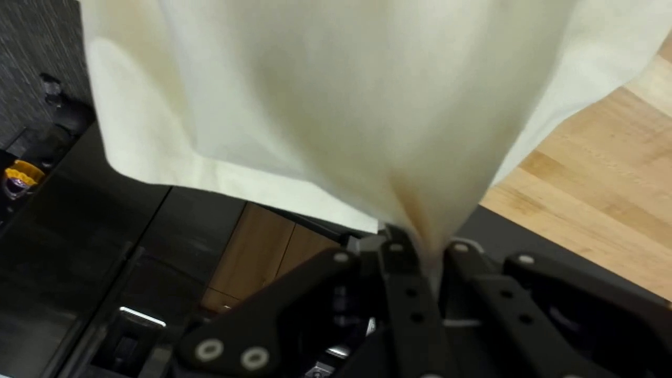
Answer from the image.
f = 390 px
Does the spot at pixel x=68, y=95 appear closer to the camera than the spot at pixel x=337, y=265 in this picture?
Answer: No
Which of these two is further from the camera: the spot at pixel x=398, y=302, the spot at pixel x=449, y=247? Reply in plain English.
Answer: Between the spot at pixel x=398, y=302 and the spot at pixel x=449, y=247, the one lying at greater depth is the spot at pixel x=449, y=247.
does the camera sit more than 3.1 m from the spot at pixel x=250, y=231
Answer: No
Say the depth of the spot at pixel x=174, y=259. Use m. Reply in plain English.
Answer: In camera coordinates, the spot at pixel x=174, y=259 has a depth of 2.00 m.
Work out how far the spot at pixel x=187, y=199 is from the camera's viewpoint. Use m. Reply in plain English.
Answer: From the viewpoint of this photo, the spot at pixel x=187, y=199 is 2.18 m away.
